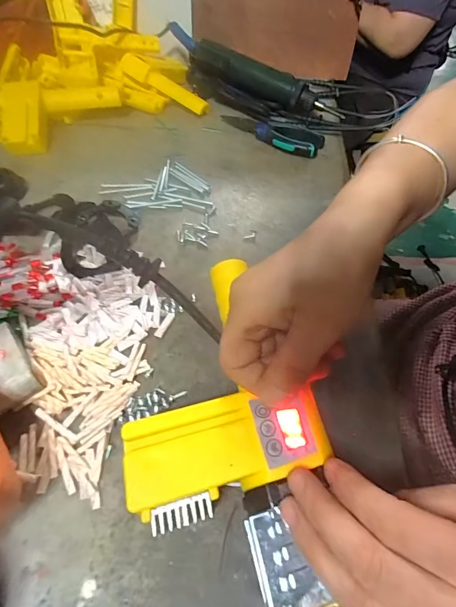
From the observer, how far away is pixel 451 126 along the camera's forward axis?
24.4 centimetres

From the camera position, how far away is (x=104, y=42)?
50.0cm

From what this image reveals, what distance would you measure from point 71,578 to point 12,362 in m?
0.136

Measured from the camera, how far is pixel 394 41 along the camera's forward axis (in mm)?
794

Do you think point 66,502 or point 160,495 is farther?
point 66,502

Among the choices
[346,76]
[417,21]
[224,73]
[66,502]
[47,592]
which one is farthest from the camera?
[417,21]

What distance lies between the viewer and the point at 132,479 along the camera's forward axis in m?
0.199

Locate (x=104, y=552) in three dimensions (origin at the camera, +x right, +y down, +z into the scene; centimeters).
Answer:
(-6.9, 14.0, 22.7)

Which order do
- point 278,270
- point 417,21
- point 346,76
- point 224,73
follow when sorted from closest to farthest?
point 278,270 < point 224,73 < point 346,76 < point 417,21

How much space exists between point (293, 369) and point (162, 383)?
0.131 m

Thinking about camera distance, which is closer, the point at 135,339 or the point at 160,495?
the point at 160,495

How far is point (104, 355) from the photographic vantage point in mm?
294

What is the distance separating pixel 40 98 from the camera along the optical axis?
0.472 meters

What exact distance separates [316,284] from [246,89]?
46.8 centimetres

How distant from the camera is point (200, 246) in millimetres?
364

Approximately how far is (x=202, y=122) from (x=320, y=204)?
0.241m

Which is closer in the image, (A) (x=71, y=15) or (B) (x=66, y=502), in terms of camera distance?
(B) (x=66, y=502)

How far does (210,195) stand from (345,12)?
0.423 metres

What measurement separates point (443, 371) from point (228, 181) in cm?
32.7

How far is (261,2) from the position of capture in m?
0.516

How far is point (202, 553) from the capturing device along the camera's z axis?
225mm

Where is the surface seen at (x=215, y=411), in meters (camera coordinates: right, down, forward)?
(-0.006, 0.061, 0.216)

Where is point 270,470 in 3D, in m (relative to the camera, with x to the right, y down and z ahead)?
(0.024, 0.088, 0.200)
